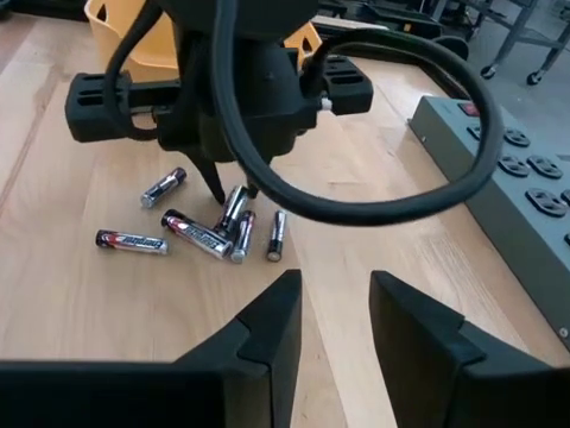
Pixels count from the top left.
Along the gripper's pointing axis, does a displacement of 10 inches bring the fingertips beyond the plane level with the slim dark battery seen at (279, 221)? -> yep
Which way — left or right — should the gripper slide to avoid the silver battery seen at (240, 251)? -> right
The gripper should back off from the slim dark battery seen at (279, 221); which way should it move sideways? -> right
Would the fingertips overshoot the silver battery seen at (240, 251) if the gripper advanced 7.8 inches? -> yep
